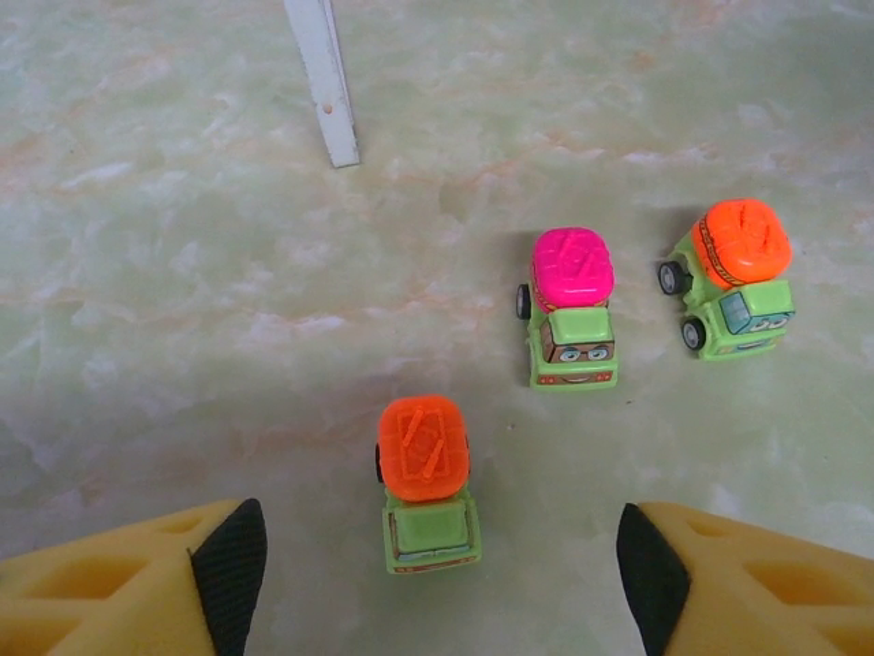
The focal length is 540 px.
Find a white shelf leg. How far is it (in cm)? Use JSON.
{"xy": [314, 41], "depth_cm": 17.2}
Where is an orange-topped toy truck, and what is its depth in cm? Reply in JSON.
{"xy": [724, 267], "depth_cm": 17.5}
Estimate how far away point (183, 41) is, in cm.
26.0
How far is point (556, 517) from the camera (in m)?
0.176
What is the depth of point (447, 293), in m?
0.207
